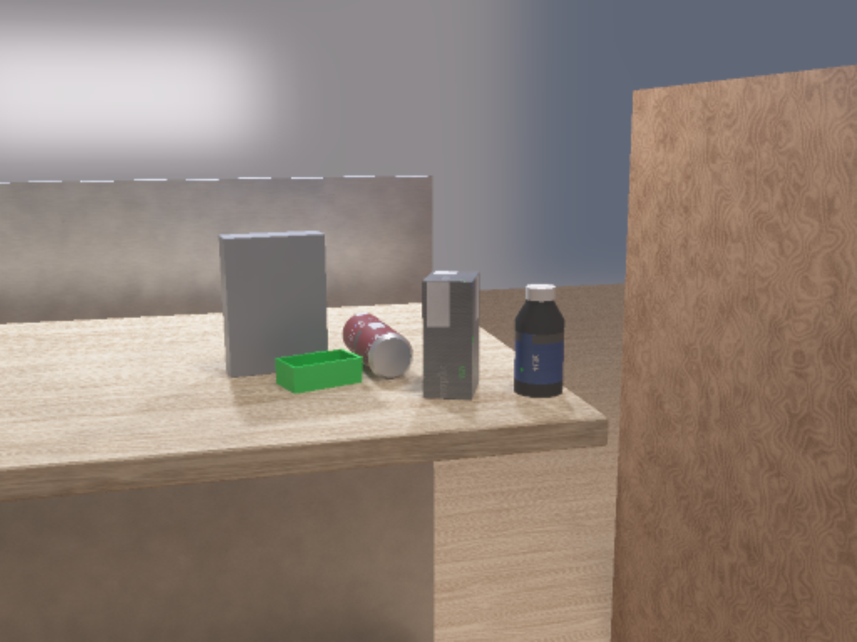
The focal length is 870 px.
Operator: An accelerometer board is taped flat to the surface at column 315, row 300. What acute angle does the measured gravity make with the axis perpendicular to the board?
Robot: ~90 degrees.
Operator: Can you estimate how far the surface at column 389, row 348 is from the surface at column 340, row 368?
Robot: ~5.9 cm.
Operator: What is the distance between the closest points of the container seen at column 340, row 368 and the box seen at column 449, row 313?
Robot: ~7.6 cm.
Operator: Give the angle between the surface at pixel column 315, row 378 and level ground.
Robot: ~90 degrees.
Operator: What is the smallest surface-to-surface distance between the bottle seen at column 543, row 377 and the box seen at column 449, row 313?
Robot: ~4.0 cm.
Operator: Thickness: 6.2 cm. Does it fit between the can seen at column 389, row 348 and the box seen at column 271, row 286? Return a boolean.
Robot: False
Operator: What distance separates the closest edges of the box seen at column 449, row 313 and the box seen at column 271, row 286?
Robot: ~13.6 cm.
